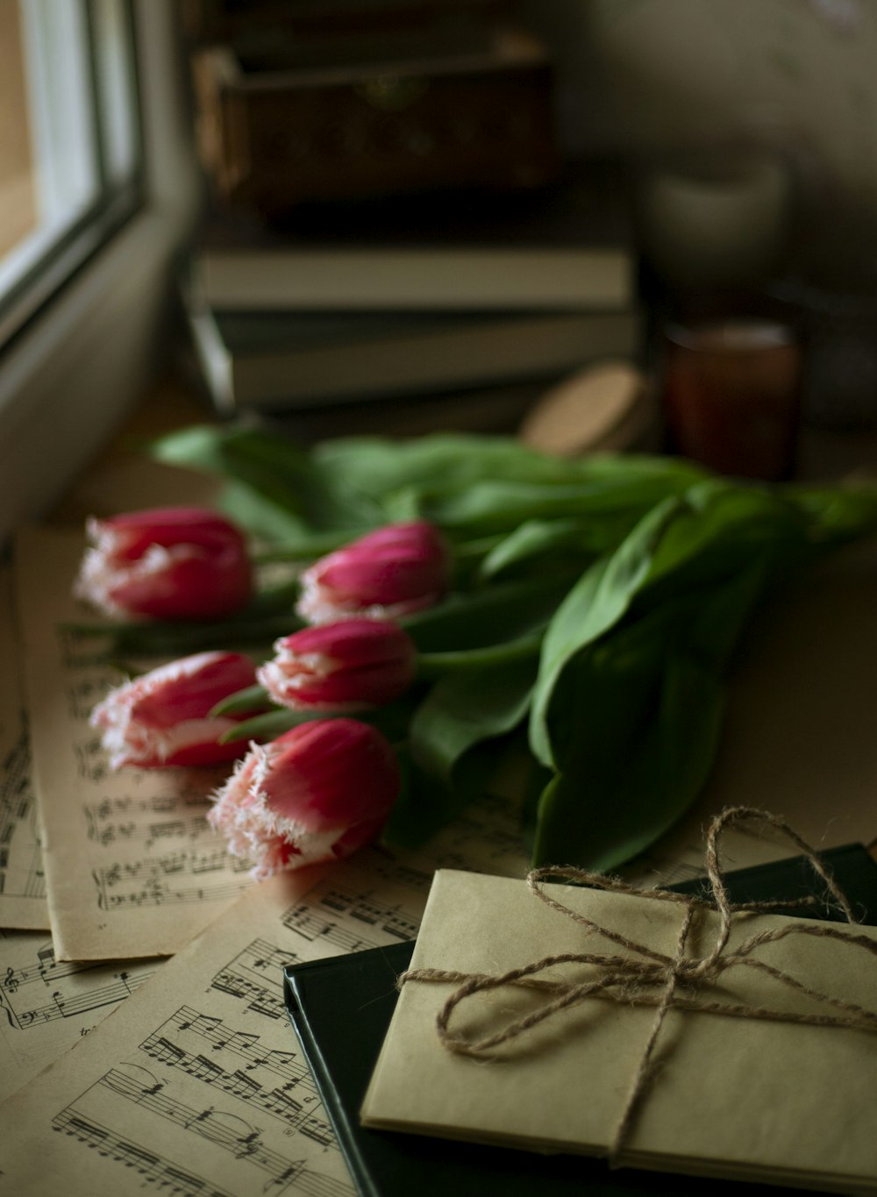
Quick one: depth of the sheet music page at column 98, row 812? Reply in plain English.
The picture puts the sheet music page at column 98, row 812 at a depth of 63.1 centimetres.
Next, the distance between the stack of book at column 414, row 295 and point column 14, row 991. Reply in plain English.
The straight-line distance between the stack of book at column 414, row 295 and point column 14, row 991 is 41.5 centimetres.
Is the stack of book at column 414, row 295 farther from the camera than the green leaf at column 641, row 724?
Yep.
Depth to the glass candle holder at column 733, row 395, please. Reply in plain English.
Along the camera's viewing axis, the glass candle holder at column 733, row 395 is 80.5 centimetres out.
Give me the difference in range between the wooden box at column 374, row 120 and point column 488, row 804, the first being farther. Reply in plain English.
The depth gap between point column 488, row 804 and the farther wooden box at column 374, row 120 is 21.4 centimetres.
Distance from camera: which is greater, point column 14, row 991 or point column 357, row 414? Reply in plain English.
Comparing point column 14, row 991 with point column 357, row 414, the object at greater depth is point column 357, row 414.
Would point column 866, row 177 be more than 70 centimetres from the camera in this shot?
Yep.
I want to know how far the green leaf at column 641, row 724 is from the glass candle holder at column 733, row 395. Reply in plain English.
The distance of the green leaf at column 641, row 724 from the glass candle holder at column 733, row 395 is about 21.9 centimetres.
